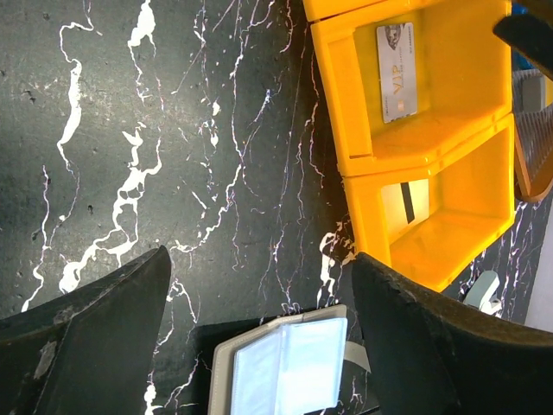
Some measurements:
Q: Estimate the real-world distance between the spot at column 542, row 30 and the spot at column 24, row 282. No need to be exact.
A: Approx. 37 cm.
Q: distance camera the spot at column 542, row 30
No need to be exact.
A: Approx. 26 cm.
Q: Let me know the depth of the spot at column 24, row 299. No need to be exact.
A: Approx. 21 cm.
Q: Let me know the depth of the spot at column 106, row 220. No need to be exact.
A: Approx. 23 cm.
